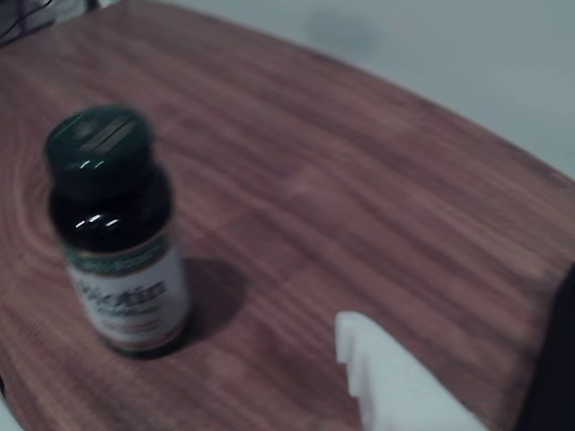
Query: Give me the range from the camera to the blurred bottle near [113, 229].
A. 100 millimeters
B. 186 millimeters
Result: B
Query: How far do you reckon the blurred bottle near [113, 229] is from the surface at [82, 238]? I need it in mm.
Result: 19 millimeters
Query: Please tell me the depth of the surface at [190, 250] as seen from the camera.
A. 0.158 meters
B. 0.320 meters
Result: B
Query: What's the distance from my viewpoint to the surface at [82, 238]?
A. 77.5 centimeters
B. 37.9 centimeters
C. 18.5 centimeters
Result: C
